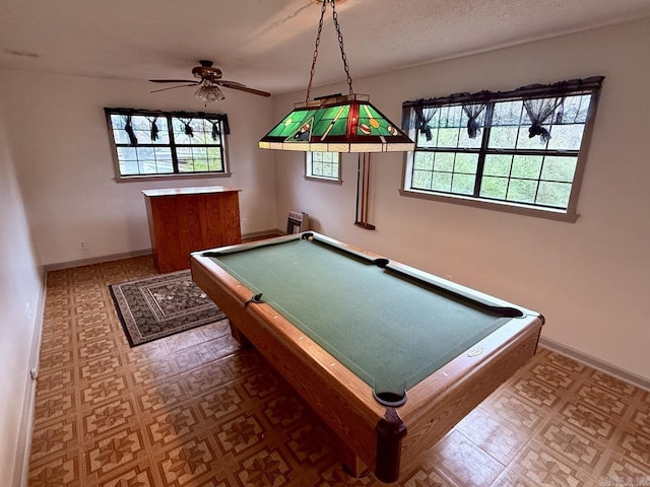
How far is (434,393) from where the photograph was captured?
1.16 metres

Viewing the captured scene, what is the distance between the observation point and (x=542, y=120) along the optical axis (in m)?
2.61

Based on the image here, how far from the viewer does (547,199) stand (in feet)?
9.04

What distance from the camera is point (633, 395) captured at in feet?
7.50

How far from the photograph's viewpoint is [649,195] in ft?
7.18

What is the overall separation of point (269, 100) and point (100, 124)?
103 inches

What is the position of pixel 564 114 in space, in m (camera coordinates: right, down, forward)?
(1.88, -1.02, 2.53)

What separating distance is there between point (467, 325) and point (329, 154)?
4.02 meters

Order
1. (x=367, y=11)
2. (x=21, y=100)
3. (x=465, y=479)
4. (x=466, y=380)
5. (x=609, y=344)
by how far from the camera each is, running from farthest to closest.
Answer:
1. (x=21, y=100)
2. (x=609, y=344)
3. (x=367, y=11)
4. (x=465, y=479)
5. (x=466, y=380)

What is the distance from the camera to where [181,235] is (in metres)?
4.35

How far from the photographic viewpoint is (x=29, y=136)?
3.94 metres

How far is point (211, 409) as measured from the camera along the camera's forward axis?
2139mm

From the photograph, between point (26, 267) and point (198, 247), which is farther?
point (198, 247)

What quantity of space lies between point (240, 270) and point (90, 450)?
133 cm

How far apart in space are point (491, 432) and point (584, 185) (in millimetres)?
1932

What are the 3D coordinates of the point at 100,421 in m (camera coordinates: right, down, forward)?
(-1.42, 1.12, 2.03)

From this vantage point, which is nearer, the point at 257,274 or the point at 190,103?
the point at 257,274

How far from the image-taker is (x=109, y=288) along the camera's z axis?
3.85 meters

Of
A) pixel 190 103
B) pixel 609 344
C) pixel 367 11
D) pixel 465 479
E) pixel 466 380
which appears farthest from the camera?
pixel 190 103

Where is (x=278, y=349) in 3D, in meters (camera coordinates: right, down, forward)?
(-0.22, 0.51, 1.56)

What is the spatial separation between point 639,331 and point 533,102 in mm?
1902

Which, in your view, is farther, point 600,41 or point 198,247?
point 198,247

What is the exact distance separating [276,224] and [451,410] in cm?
550
